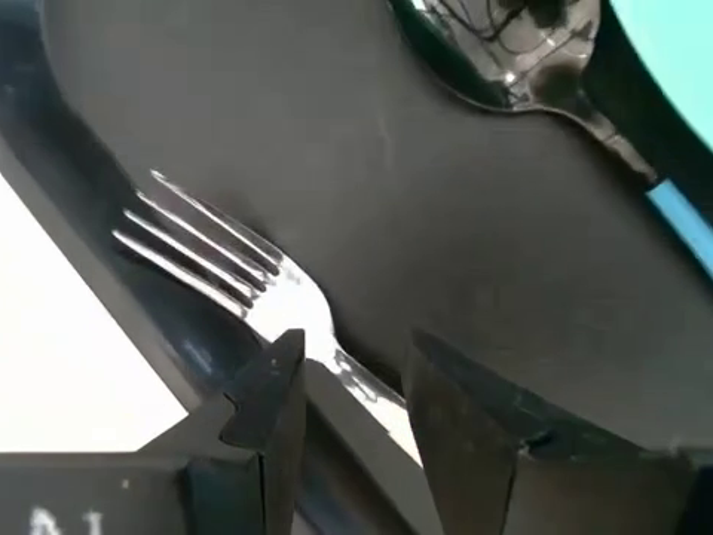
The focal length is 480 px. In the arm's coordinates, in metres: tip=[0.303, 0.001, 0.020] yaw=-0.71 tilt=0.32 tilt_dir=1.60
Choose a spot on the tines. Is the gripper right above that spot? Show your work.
Tines: pixel (204, 245)
Going straight down, the gripper lands at: (369, 324)
Error right in the image ≈ -0.051 m
Error up in the image ≈ 0.023 m
Image right, in the arm's axes = (cos(yaw), sin(yaw)) = (cos(-0.71), sin(-0.71)) = (0.758, -0.652)
Image up, in the arm's axes = (-sin(yaw), cos(yaw)) = (0.652, 0.758)
Move = error right × image right + error up × image up = -0.051 × (0.758, -0.652) + 0.023 × (0.652, 0.758) = (-0.024, 0.051) m
Goal = tip + move = (0.303, 0.001) + (-0.024, 0.051) = (0.279, 0.052) m
Distance to move = √((-0.024)² + 0.051²) = 0.056 m
Lined up (within 0.02 m)? 0.056 ≥ 0.02, so no
